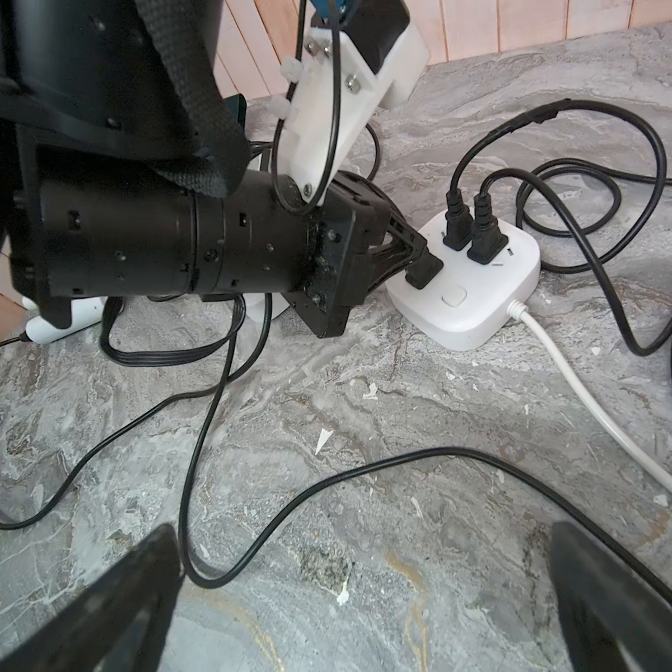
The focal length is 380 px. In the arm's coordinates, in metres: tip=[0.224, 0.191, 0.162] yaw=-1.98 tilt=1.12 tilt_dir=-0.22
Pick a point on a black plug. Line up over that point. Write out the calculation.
Black plug: at (487, 239)
Where the gripper would land: (465, 587)
Offset right in the picture ≈ 0.050 m
Offset up in the picture ≈ 0.191 m
Picture right, in the arm's axes = (cos(yaw), sin(yaw)) = (cos(-1.98), sin(-1.98)) = (-0.398, -0.917)
Picture up, in the arm's axes = (-sin(yaw), cos(yaw)) = (0.917, -0.398)
Move = offset right × picture right + offset up × picture up = 0.050 × (-0.398, -0.917) + 0.191 × (0.917, -0.398) = (0.155, -0.122) m
Goal = tip + move = (0.224, 0.191) + (0.155, -0.122) = (0.379, 0.069) m
Distance to move = √(0.155² + (-0.122)²) = 0.197 m
Lined up to begin with (within 0.02 m)? 0.197 ≥ 0.02, so no
